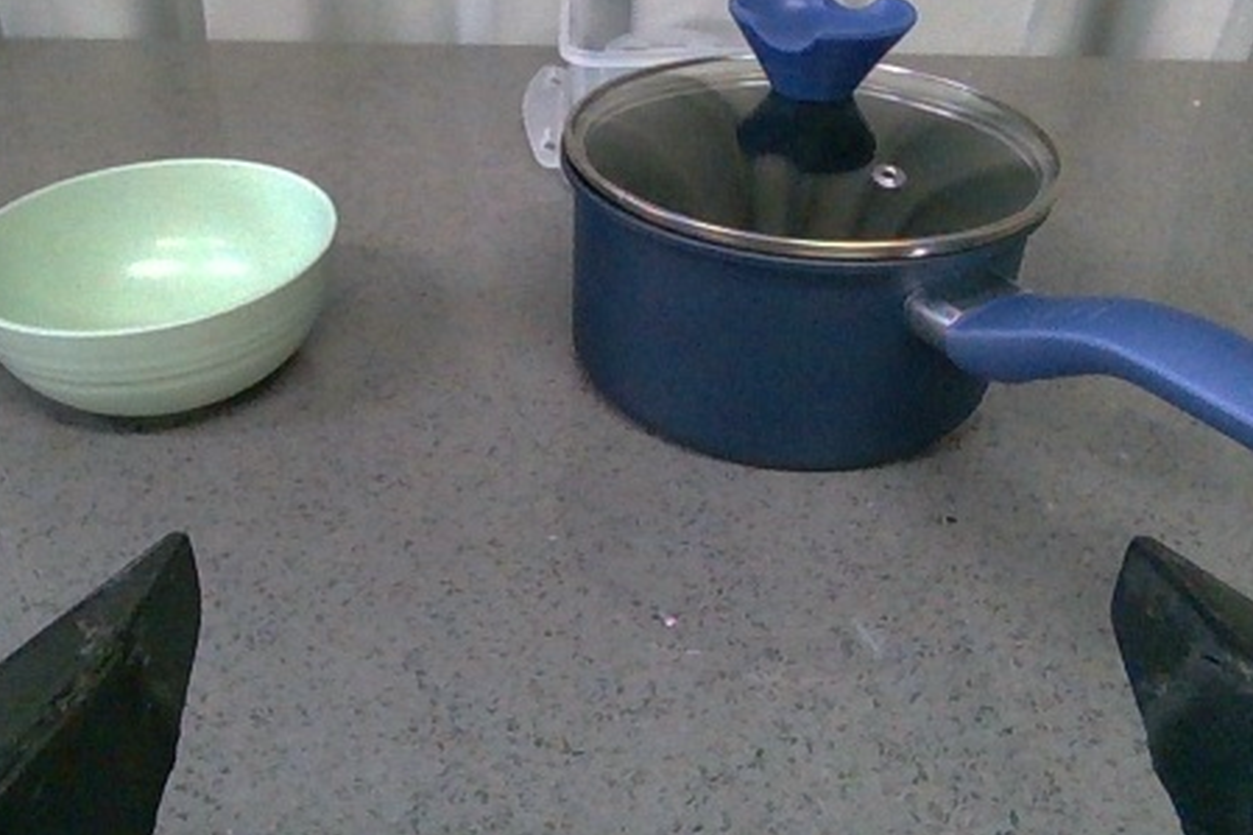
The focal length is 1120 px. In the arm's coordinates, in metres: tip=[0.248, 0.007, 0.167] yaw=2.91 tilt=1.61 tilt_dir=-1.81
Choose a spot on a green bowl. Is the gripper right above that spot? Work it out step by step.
Green bowl: pixel (146, 277)
Spot straight below the gripper: below the picture
Error right in the picture ~ -0.175 m
Error up in the picture ~ 0.329 m
Picture right, in the arm's axes = (cos(yaw), sin(yaw)) = (cos(2.91), sin(2.91)) = (-0.973, 0.230)
Picture up, in the arm's axes = (-sin(yaw), cos(yaw)) = (-0.230, -0.973)
Move = error right * picture right + error up * picture up = -0.175 * (-0.973, 0.230) + 0.329 * (-0.230, -0.973) = (0.095, -0.360) m
Target = tip + move = (0.248, 0.007) + (0.095, -0.360) = (0.343, -0.353) m
Distance to move = sqrt(0.095**2 + (-0.360)**2) = 0.372 m
Lined up (within 0.02 m)? 0.372 >= 0.02, so no
